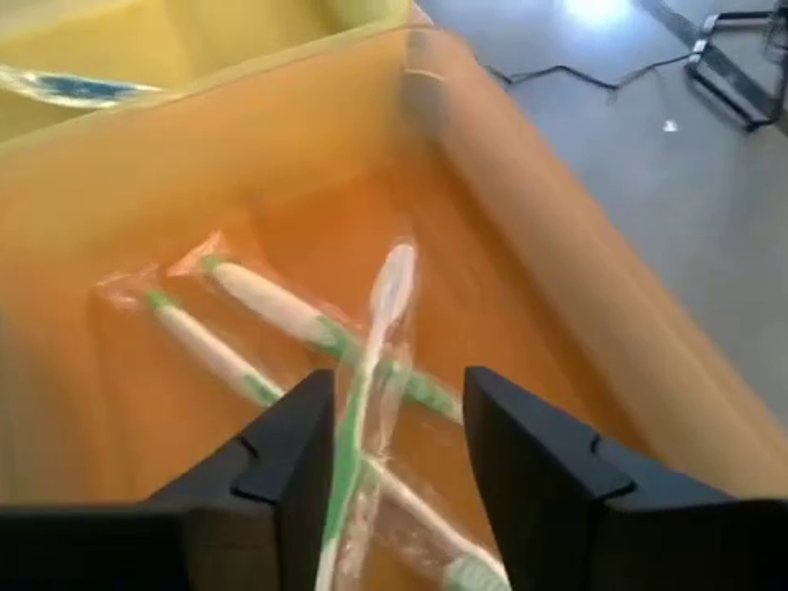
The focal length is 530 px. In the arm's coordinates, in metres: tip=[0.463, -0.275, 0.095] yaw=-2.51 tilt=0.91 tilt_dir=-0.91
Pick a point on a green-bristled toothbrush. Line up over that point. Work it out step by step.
Green-bristled toothbrush: pixel (283, 309)
Where the gripper would land: (399, 477)
Error right in the image ≈ -0.043 m
Error up in the image ≈ 0.063 m
Image right, in the arm's axes = (cos(yaw), sin(yaw)) = (cos(-2.51), sin(-2.51)) = (-0.807, -0.590)
Image up, in the arm's axes = (-sin(yaw), cos(yaw)) = (0.590, -0.807)
Move = error right × image right + error up × image up = -0.043 × (-0.807, -0.590) + 0.063 × (0.590, -0.807) = (0.072, -0.025) m
New position = tip + move = (0.463, -0.275) + (0.072, -0.025) = (0.535, -0.300) m
Distance to move = √(0.072² + (-0.025)²) = 0.076 m
Already lined up (within 0.02 m)? 0.076 ≥ 0.02, so no
